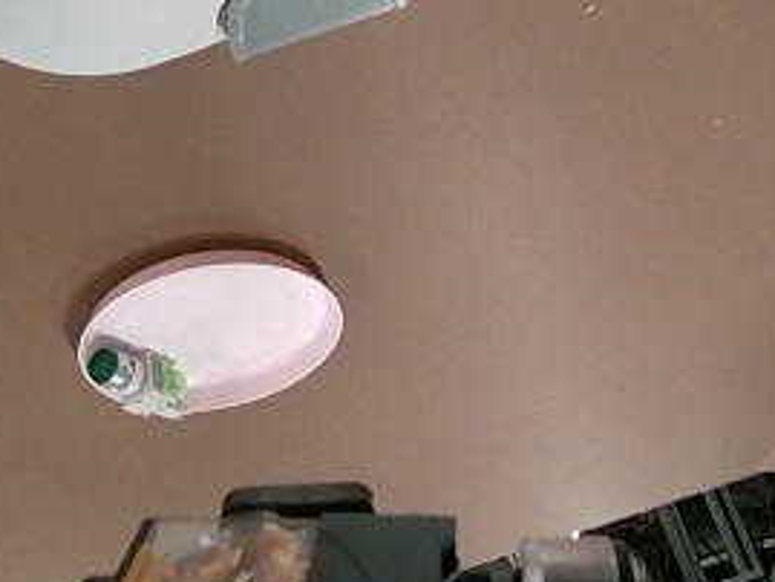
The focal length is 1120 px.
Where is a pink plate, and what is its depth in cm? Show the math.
Pixel: (246, 318)
Opposite edges: (80, 350), (342, 312)
Span in pixels = sqrt((342 - 80)^2 + (350 - 312)^2) = 265 px
True span ≈ 18.0 cm
Distance = focal length * true span / span in pixels = 1120 * 18.0 / 265 = 76.1 cm
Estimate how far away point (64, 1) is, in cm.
35.8
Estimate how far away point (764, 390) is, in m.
1.163
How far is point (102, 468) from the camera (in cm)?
91.2
